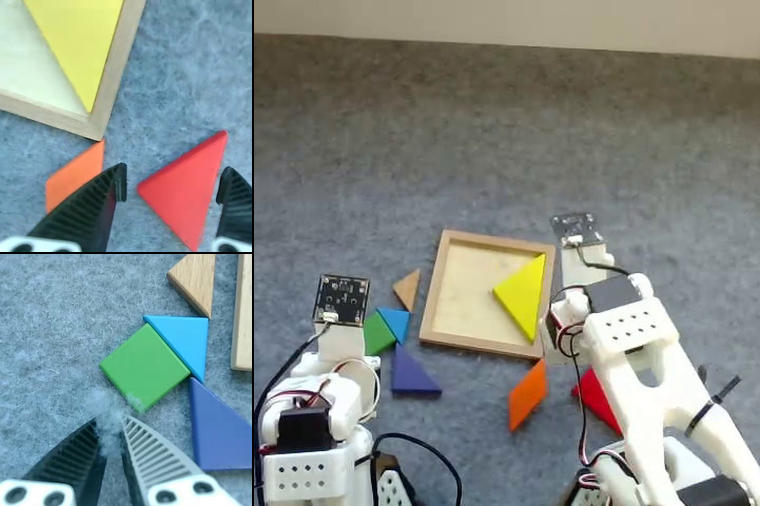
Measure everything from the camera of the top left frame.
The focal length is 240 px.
**Question:** Compute the depth of the red triangle located at (x=186, y=191) in camera coordinates.
[A] 9 centimetres
[B] 35 centimetres
[C] 23 centimetres
[D] 15 centimetres
**Answer:** D

**Question:** Tell me how far into the scene the spot at pixel (x=185, y=236) sits, measured from the camera.
[A] 16 centimetres
[B] 10 centimetres
[C] 6 centimetres
**Answer:** A

**Question:** Estimate the camera's range to the spot at pixel (x=178, y=103).
[A] 30 centimetres
[B] 14 centimetres
**Answer:** B

**Question:** At what distance from the camera does the spot at pixel (x=232, y=85) appear?
[A] 25 centimetres
[B] 13 centimetres
**Answer:** B

**Question:** What is the Euclidean distance between the spot at pixel (x=52, y=92) and the red triangle located at (x=186, y=191)?
[A] 10 centimetres
[B] 3 centimetres
[C] 6 centimetres
**Answer:** A

